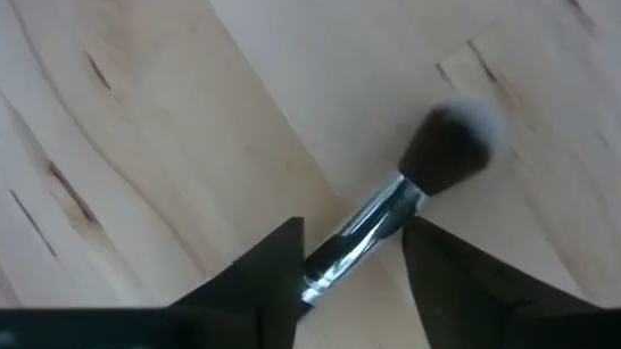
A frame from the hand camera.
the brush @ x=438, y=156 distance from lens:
4 inches
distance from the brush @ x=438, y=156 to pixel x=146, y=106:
3 inches
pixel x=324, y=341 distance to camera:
4 inches
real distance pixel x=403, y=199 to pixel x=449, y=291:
1 inch
